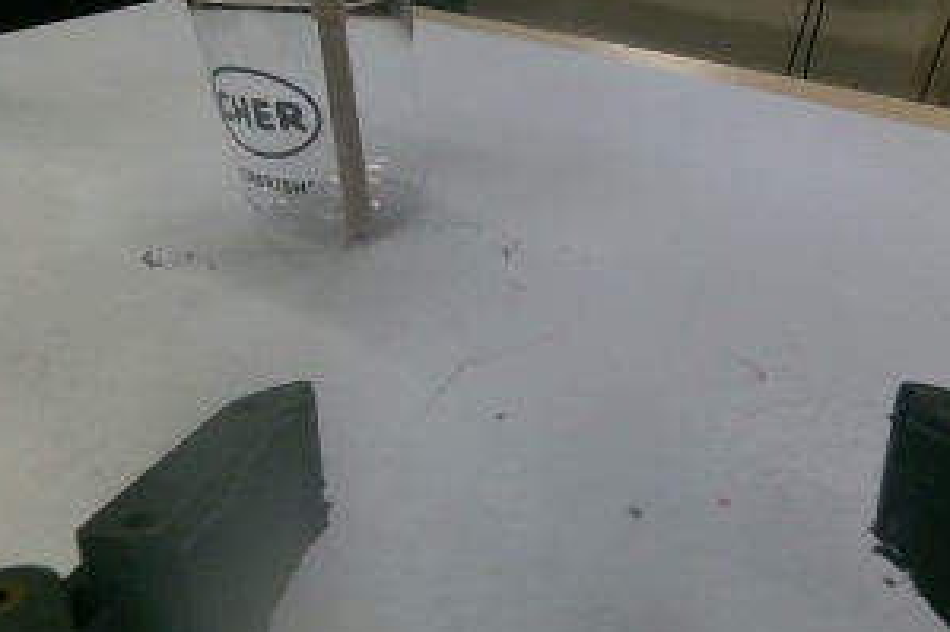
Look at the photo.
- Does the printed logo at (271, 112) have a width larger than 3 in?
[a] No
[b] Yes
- [a] No
